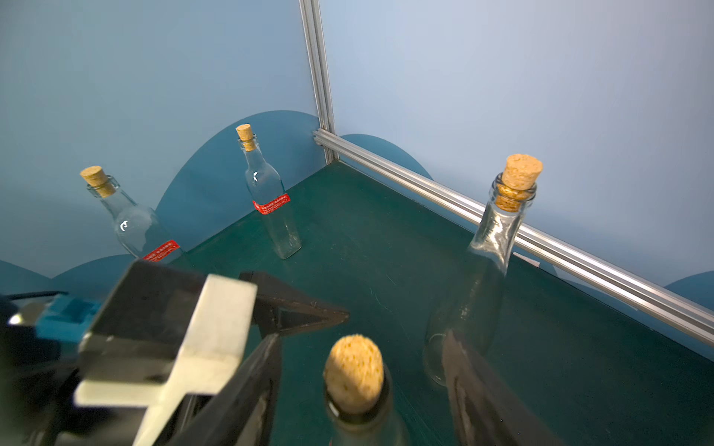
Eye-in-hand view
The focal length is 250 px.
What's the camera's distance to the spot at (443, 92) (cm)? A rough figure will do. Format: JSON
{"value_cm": 51}
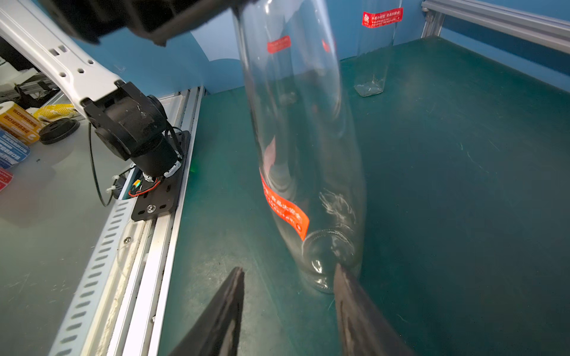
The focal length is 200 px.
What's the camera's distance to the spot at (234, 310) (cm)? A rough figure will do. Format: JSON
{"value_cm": 8}
